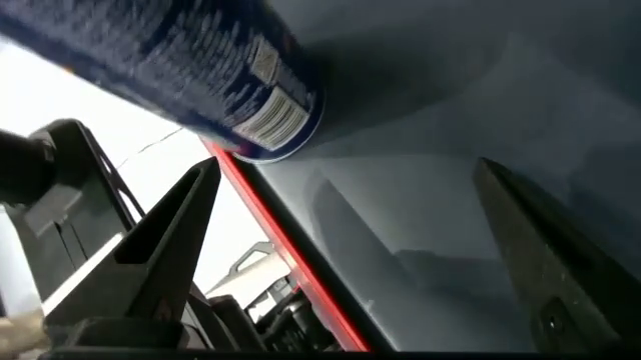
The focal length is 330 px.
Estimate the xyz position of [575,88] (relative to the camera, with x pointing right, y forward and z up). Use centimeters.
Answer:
(10.0, 12.8, 3.7)

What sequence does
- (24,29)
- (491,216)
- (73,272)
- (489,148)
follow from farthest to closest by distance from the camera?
(73,272), (489,148), (491,216), (24,29)

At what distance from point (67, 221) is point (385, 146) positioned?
0.423 m

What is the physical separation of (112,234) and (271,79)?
35.0cm

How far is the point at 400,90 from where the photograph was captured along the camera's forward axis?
0.501 feet

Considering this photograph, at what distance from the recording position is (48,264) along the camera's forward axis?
1.304ft

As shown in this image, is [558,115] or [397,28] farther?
[397,28]

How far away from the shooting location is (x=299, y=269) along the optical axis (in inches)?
6.18

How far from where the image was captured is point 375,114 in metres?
0.155

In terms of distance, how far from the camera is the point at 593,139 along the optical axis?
12.3cm

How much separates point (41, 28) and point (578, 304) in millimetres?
131

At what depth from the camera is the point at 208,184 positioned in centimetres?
11.4

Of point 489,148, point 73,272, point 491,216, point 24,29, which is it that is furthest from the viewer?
point 73,272

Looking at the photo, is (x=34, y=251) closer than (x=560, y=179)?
No

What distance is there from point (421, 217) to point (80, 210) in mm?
418

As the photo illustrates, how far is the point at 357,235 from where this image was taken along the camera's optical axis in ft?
0.482

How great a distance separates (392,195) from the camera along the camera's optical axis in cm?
14.5

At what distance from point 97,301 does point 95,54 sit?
0.188ft

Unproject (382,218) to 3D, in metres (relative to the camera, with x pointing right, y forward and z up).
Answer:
(0.027, 0.145, -0.016)

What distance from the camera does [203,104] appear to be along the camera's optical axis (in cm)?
10.7

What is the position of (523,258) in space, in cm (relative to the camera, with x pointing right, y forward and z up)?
(5.7, 9.2, -2.1)

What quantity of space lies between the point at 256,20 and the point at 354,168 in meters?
0.076

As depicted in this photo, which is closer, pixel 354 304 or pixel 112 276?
pixel 112 276
